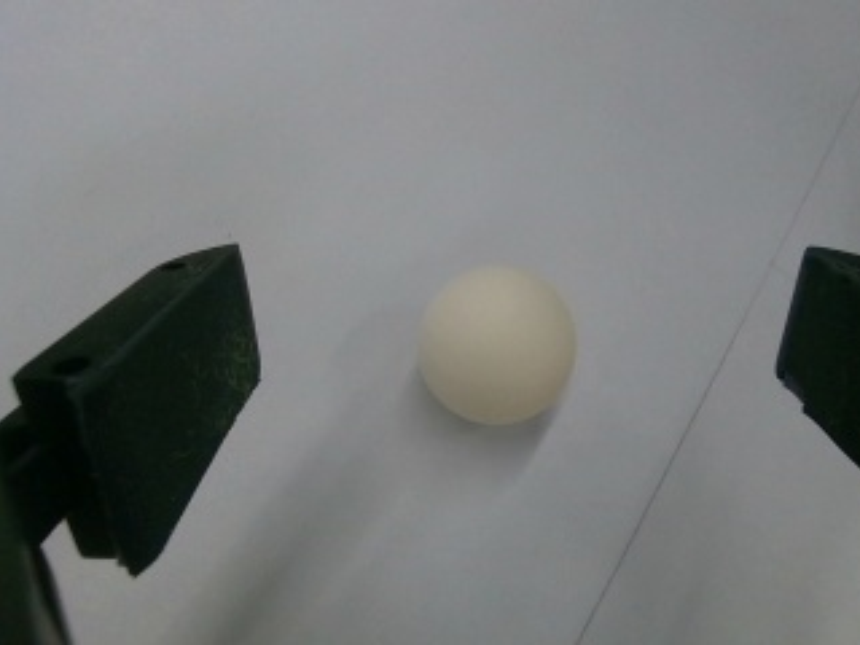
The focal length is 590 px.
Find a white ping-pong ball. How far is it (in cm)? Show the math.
Location: (495, 345)
Endpoints: (417, 346), (576, 346)
Span in pixels = 576 − 417 = 159 px
Real span ≈ 3.9 cm
Depth = focal length × real span ÷ span in pixels = 590 × 3.9 ÷ 159 = 14.5 cm
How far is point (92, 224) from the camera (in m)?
0.160
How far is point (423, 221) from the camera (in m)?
0.183
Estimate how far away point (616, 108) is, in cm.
22.3
